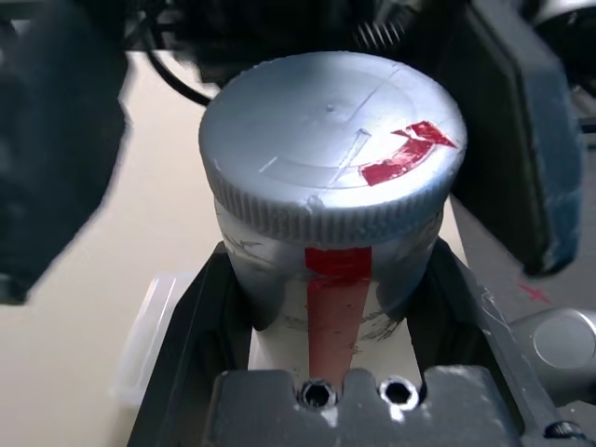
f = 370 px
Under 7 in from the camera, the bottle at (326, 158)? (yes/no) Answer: Yes
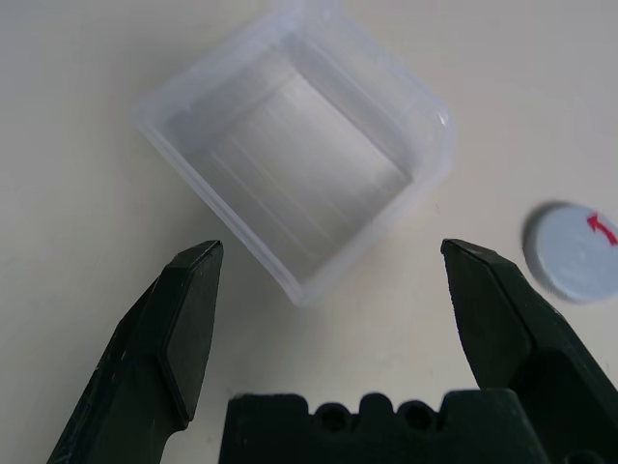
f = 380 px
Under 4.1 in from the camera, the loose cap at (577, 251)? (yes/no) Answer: No
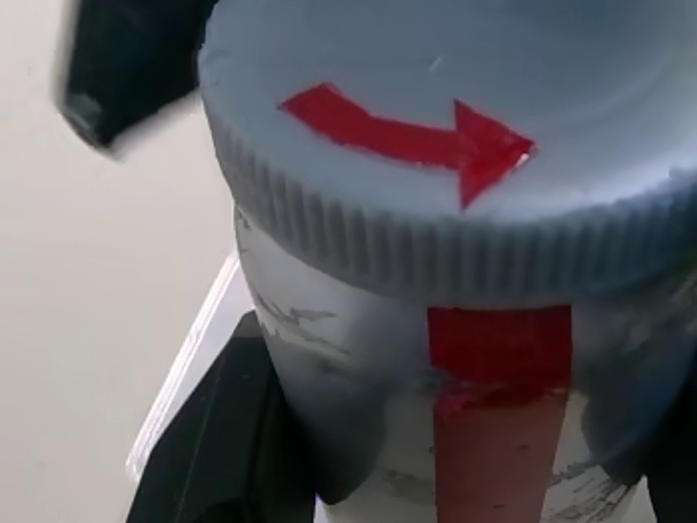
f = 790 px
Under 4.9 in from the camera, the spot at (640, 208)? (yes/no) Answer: Yes
